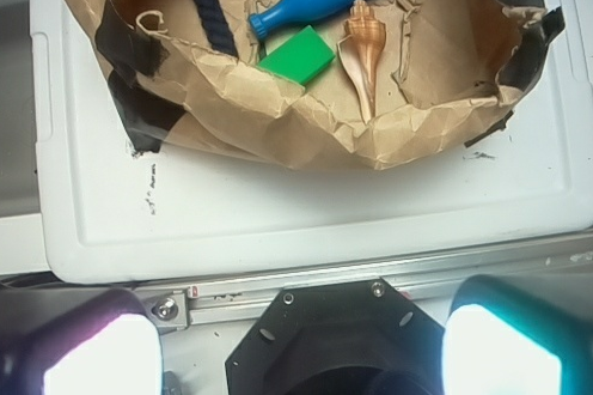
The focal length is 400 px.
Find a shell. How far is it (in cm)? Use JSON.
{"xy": [365, 30], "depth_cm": 25.9}
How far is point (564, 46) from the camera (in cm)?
27.9
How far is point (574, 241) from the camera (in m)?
0.276
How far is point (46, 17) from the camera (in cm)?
28.8
